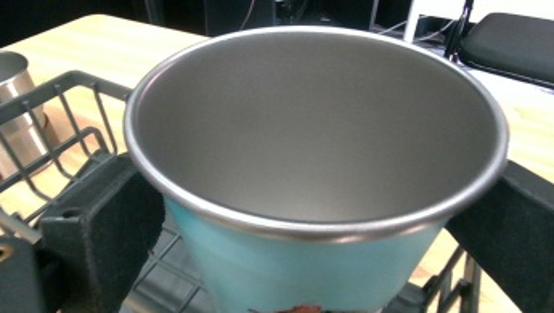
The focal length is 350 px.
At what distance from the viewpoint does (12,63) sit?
0.885 feet

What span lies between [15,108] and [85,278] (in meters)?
0.17

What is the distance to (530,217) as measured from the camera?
0.224 feet

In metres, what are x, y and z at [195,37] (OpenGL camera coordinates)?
(-0.120, 0.174, -0.504)

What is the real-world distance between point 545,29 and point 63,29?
3.802 feet

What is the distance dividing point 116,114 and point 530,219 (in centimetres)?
35.9

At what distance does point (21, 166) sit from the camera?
19.5 centimetres

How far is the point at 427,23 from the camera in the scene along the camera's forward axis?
197.0cm

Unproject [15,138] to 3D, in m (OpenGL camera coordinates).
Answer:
(-0.196, 0.013, -0.256)

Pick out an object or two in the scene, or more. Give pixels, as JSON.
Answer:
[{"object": "cup", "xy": [315, 198]}]

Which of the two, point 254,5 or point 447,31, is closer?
point 254,5

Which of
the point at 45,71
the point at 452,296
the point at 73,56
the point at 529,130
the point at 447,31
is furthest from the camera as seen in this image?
the point at 447,31

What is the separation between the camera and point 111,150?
1.014 feet

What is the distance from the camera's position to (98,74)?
1.369ft

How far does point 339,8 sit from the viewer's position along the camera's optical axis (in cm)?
176.7

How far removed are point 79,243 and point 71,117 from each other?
186 mm

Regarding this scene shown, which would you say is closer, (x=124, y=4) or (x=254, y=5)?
(x=124, y=4)

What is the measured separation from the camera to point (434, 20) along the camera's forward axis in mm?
1920
